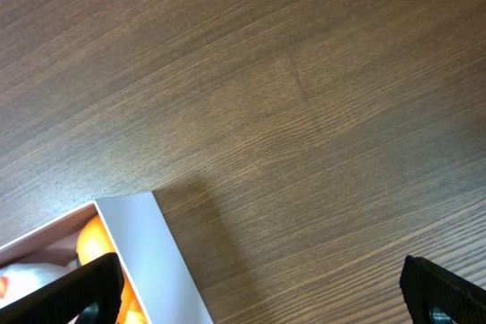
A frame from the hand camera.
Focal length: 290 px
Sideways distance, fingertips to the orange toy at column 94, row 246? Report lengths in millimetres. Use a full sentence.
To be in line with the orange toy at column 94, row 246, the fingertips should slide 153 mm left.
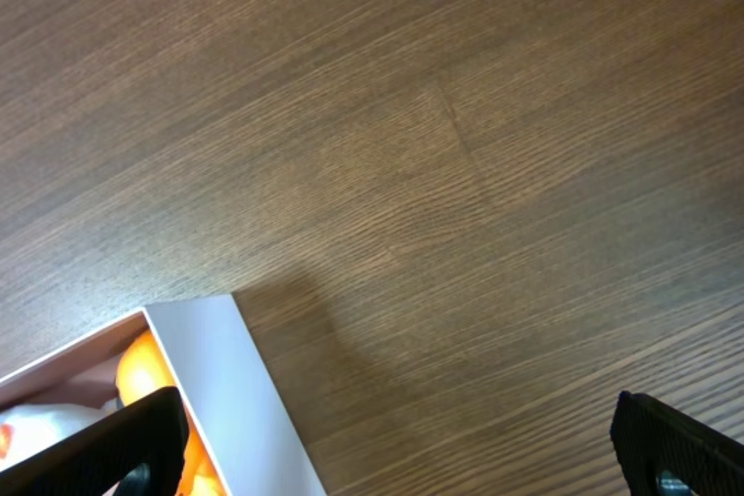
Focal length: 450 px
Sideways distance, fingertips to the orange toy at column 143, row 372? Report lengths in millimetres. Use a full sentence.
To be in line with the orange toy at column 143, row 372, the fingertips should slide 153 mm left.
